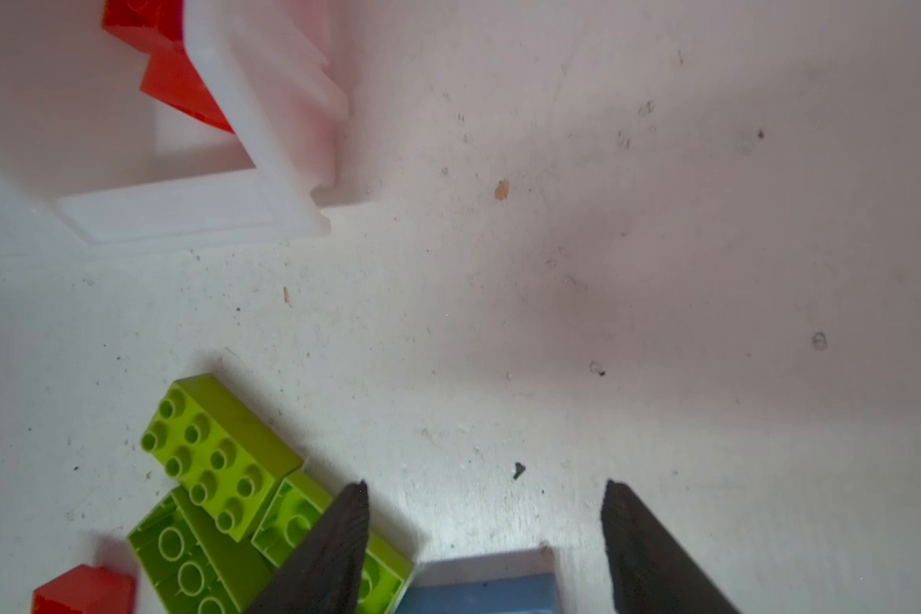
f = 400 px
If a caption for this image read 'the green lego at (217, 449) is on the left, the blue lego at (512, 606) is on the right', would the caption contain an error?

no

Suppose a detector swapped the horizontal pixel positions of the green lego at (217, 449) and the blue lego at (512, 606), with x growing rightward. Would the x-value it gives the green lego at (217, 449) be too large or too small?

too large

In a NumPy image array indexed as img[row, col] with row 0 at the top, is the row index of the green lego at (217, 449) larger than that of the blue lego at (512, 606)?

no

